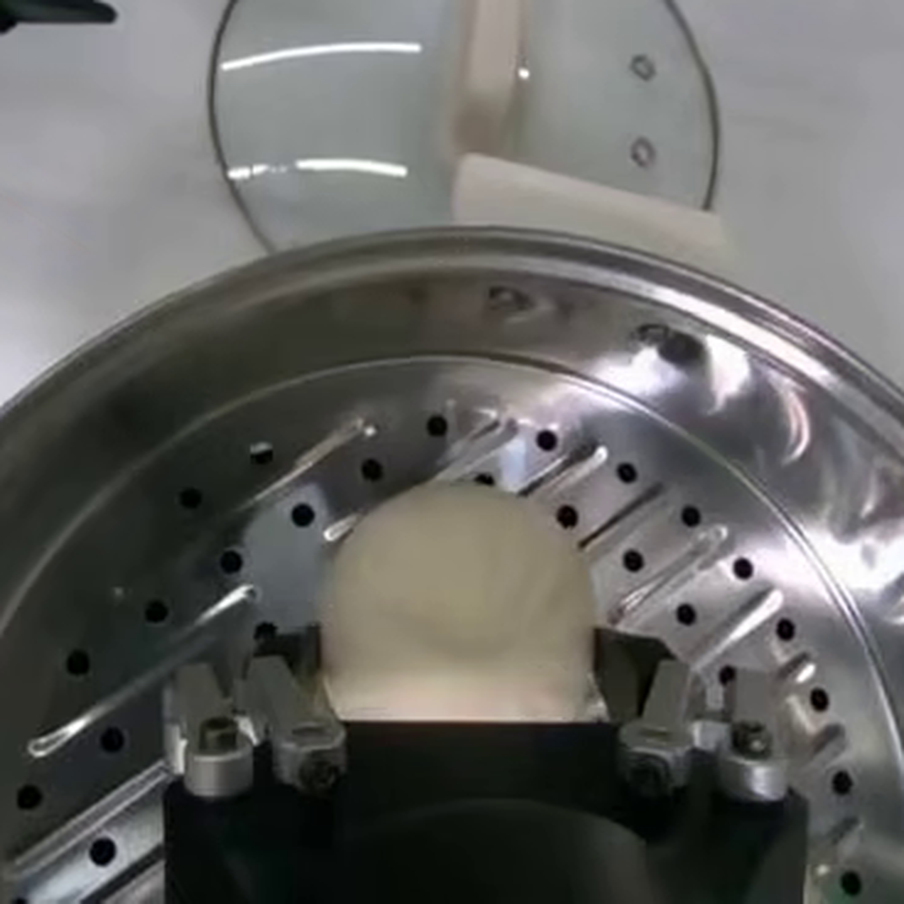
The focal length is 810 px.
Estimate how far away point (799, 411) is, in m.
0.210
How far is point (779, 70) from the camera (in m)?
0.476
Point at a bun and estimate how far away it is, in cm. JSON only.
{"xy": [453, 610], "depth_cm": 22.2}
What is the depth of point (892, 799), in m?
0.238
